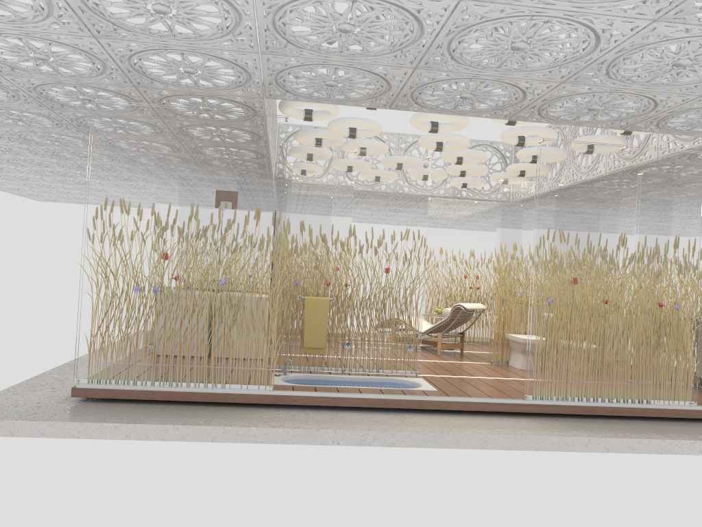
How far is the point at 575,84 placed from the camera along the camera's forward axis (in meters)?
4.93

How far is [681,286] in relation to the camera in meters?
6.19

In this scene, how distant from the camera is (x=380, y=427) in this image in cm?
527

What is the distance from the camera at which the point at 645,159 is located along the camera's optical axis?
6161 millimetres

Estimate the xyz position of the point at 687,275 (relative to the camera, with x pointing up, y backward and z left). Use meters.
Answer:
(-0.12, -6.20, -3.44)

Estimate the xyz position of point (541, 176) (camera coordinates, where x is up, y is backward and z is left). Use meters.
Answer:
(0.86, -6.04, -1.89)

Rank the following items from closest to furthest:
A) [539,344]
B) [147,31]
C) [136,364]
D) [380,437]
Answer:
[147,31] → [380,437] → [136,364] → [539,344]

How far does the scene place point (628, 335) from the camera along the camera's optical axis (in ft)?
20.1

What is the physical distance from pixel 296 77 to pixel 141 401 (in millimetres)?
3430

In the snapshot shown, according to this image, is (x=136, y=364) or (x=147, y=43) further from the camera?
(x=136, y=364)

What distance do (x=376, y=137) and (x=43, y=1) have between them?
8.73m

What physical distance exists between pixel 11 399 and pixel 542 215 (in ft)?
17.4

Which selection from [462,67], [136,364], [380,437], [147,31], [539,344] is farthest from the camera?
[539,344]

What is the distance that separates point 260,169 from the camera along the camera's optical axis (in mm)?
5733

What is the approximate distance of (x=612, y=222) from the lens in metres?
6.12

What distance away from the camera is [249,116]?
5726mm

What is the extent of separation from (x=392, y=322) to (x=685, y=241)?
126 inches

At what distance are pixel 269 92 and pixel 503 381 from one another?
4.14m

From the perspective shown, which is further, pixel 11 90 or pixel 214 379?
pixel 11 90

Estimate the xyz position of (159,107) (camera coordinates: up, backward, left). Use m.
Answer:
(1.45, -5.63, 1.78)

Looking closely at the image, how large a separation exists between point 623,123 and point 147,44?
4.50 meters

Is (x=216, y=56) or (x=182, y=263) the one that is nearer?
(x=216, y=56)

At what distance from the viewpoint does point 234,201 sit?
5.70 meters
